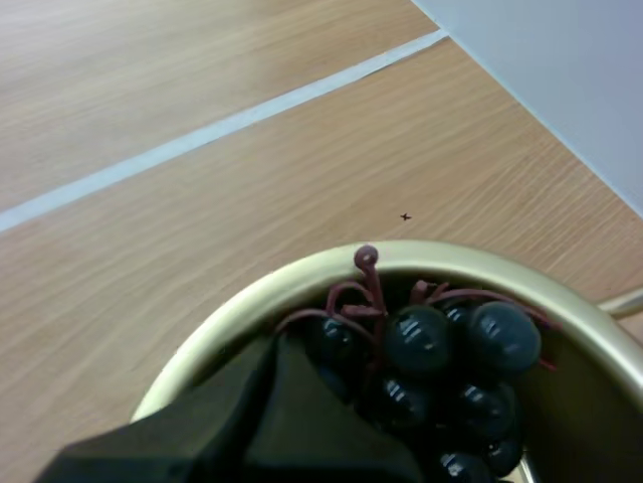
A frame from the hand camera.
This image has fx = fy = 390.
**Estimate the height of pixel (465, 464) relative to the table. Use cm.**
7.1

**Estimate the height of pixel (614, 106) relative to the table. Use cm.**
3.6

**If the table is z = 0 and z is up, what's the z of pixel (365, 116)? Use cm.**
0.0

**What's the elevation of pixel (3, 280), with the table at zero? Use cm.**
0.0

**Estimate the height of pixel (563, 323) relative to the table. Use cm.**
7.5

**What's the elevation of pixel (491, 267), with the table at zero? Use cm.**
7.2

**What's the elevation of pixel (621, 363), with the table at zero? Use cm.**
7.6

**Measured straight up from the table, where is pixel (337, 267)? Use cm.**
7.1

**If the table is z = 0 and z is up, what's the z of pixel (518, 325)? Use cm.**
8.3

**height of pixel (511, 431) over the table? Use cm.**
7.2

